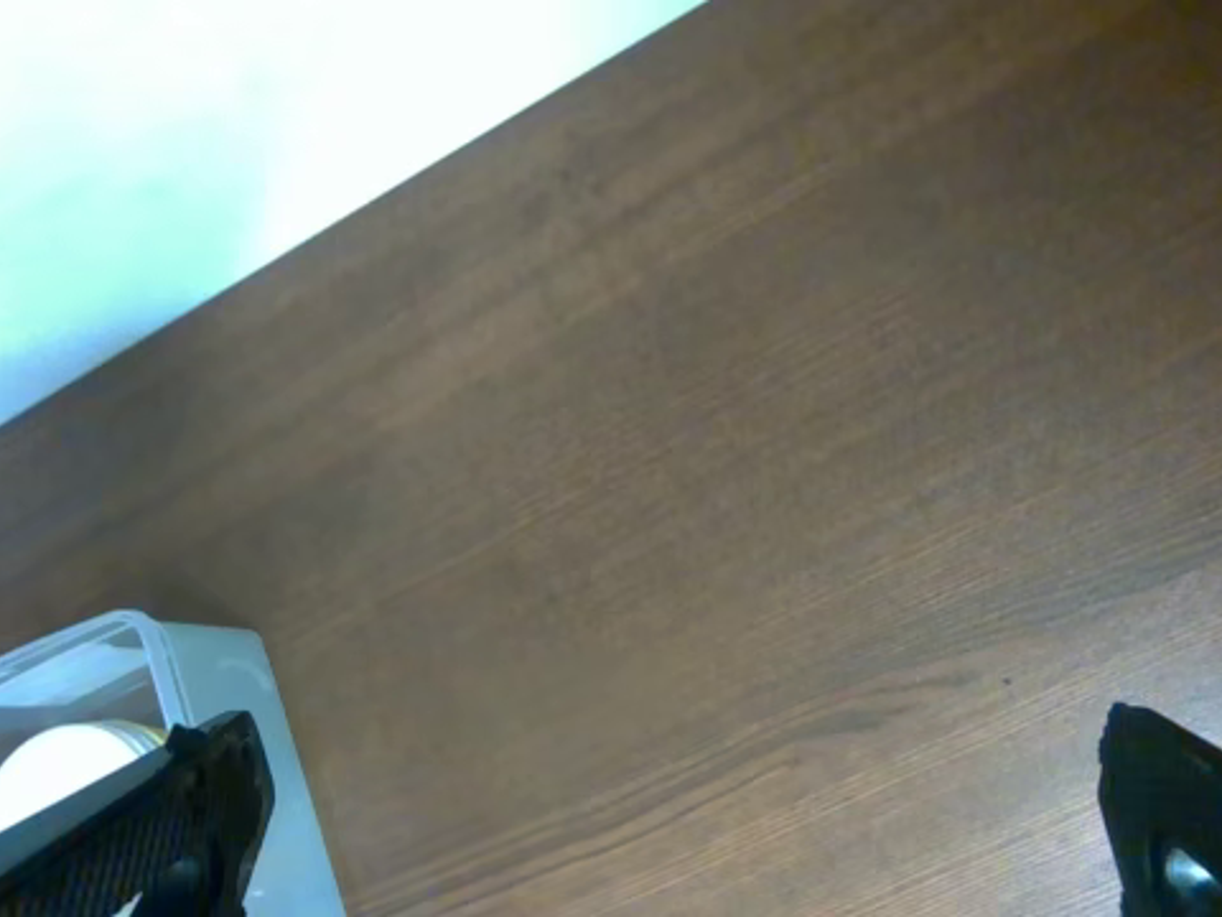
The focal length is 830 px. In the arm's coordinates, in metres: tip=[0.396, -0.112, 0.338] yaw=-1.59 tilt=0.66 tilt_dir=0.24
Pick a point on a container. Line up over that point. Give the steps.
Container: pixel (154, 653)
Going straight down, the gripper lands at: (799, 661)
Gap right in the picture ≈ -0.304 m
Gap up in the picture ≈ 0.003 m
Picture right, in the arm's axes = (cos(yaw), sin(yaw)) = (cos(-1.59), sin(-1.59)) = (-0.019, -1.000)
Picture up, in the arm's axes = (-sin(yaw), cos(yaw)) = (1.000, -0.019)
Move = gap right · picture right + gap up · picture up = -0.304 · (-0.019, -1.000) + 0.003 · (1.000, -0.019) = (0.009, 0.304) m
Target = tip + move = (0.396, -0.112) + (0.009, 0.304) = (0.405, 0.192) m
Length of the move = √(0.009² + 0.304²) = 0.304 m
Lined up already (within 0.02 m)? 0.304 ≥ 0.02, so no
